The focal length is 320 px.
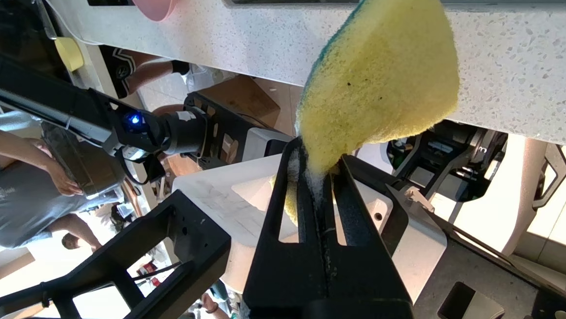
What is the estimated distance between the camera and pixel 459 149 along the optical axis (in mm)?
960

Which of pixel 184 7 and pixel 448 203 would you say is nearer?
pixel 184 7

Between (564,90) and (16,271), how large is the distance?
546.7 centimetres

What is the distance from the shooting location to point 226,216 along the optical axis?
30.3 centimetres

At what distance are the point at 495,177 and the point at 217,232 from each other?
3.077ft

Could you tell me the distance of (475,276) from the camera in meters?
0.366

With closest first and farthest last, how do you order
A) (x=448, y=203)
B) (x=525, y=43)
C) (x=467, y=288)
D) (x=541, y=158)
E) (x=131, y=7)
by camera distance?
1. (x=525, y=43)
2. (x=467, y=288)
3. (x=131, y=7)
4. (x=541, y=158)
5. (x=448, y=203)

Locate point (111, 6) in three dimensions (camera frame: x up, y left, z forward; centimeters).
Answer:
(37.4, 41.9, 76.0)

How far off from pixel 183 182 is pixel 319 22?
0.240 meters

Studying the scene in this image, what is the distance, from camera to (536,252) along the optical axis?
1.162 meters

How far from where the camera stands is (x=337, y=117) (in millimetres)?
128

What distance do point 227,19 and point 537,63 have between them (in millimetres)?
392

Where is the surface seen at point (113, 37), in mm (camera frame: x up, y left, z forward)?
(324, 450, 827)

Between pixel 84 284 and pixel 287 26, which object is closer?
pixel 84 284

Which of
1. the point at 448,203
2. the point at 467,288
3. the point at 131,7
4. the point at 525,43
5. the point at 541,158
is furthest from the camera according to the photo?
the point at 448,203

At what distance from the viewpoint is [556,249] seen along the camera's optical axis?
1112 millimetres

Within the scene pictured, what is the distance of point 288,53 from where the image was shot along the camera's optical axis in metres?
0.421

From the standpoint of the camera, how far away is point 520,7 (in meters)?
0.242

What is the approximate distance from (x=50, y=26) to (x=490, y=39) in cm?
121.7

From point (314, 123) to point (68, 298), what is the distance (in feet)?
0.900

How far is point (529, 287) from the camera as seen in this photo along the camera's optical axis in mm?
333

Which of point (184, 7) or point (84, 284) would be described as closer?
point (84, 284)

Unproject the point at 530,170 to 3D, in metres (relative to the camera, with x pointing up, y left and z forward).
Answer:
(-0.030, -0.678, 0.861)
